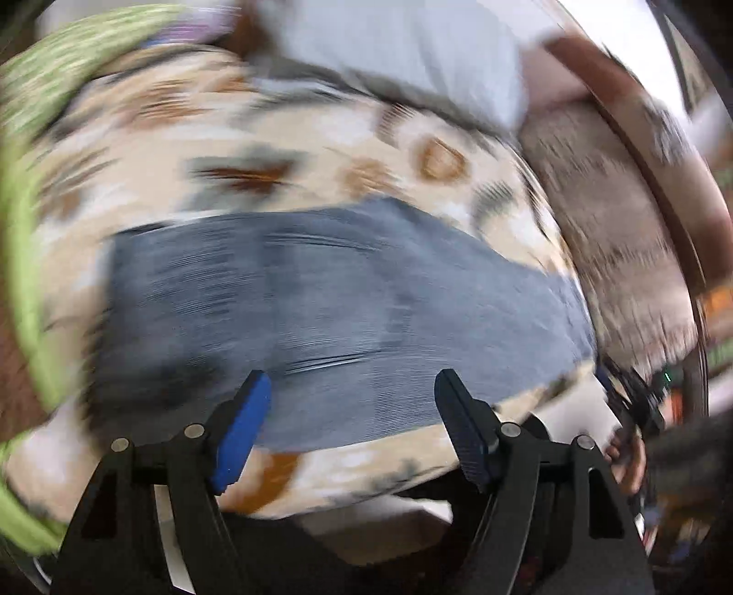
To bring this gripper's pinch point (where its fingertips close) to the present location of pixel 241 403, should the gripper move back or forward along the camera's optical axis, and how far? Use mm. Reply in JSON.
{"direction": "back", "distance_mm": 43}

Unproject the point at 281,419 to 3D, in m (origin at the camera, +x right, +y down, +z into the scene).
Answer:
(-0.052, 0.089, 0.191)

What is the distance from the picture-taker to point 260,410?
100 mm

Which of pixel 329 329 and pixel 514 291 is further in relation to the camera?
pixel 514 291

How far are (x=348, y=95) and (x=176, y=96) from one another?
0.297m

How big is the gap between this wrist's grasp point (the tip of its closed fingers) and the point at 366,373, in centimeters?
10.4

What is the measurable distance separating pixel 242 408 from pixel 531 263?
0.494 meters

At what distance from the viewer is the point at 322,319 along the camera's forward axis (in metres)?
0.230

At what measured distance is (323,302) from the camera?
9.29 inches

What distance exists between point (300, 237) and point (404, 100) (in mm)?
417

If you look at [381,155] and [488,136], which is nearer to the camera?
[381,155]

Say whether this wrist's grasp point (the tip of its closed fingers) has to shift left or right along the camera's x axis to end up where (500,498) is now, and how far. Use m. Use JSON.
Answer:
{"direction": "right", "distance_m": 0.034}

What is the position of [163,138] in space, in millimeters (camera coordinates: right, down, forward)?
(-241, -205, 255)

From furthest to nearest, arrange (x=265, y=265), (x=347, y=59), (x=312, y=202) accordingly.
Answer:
(x=347, y=59) > (x=312, y=202) > (x=265, y=265)

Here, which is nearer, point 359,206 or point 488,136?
point 359,206

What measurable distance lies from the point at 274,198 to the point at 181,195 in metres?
0.103

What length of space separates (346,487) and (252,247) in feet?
0.749

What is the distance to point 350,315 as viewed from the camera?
0.244 m

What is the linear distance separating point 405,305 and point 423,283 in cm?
3.5

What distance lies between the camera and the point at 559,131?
0.532 meters

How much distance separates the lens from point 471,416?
0.080m

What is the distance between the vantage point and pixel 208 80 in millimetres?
317

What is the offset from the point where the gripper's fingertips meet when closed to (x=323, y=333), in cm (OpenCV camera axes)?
(-2.3, -0.7, 9.6)

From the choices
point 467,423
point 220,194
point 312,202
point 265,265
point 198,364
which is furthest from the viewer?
point 312,202

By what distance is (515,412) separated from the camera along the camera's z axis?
0.302m

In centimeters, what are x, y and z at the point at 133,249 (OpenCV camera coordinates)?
(-18.9, -4.3, 18.6)

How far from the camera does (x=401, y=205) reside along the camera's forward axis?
30.7cm
